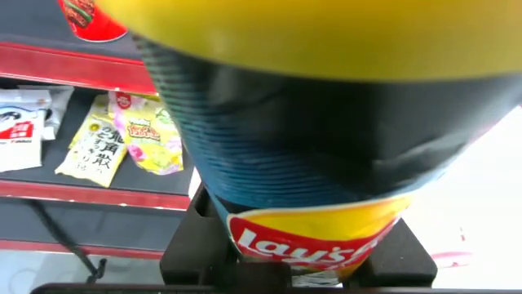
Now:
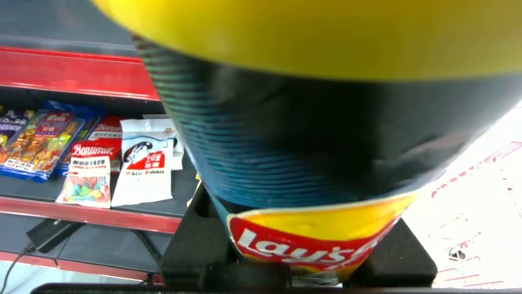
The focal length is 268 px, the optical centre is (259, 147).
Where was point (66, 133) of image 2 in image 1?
out of view
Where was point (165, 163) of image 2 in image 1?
[33, 133]
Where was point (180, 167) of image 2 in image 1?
[52, 138]
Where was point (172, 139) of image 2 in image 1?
[44, 110]
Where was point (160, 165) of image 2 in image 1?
[27, 134]
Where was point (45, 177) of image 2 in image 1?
out of view
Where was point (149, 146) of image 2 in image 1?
[17, 116]
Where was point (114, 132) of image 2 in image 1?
out of view
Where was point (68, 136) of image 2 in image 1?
out of view
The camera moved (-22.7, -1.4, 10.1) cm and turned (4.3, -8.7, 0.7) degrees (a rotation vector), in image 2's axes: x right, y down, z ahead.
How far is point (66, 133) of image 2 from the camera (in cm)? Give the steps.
Same point in image 1: out of view, so can't triangulate
Depth by eye ≈ 69.9 cm
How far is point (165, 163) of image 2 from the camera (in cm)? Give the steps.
Same point in image 1: (33, 133)
Lens distortion: small
With the camera's turn undone = (33, 133) rotated by (-4.3, 8.7, -0.7) degrees = (95, 156)
Shift in x = 95 - 165 = -70 px
Pixels from centre = 95 - 259 = -164 px
Depth = (focal length × move right - pixels from centre × move ahead) / shift = (268 × (-22.7) - (-164) × 10.1) / (-70) = (-6083.6 - (-1656.4)) / (-70) = -4427.2 / (-70) = 63.2 cm
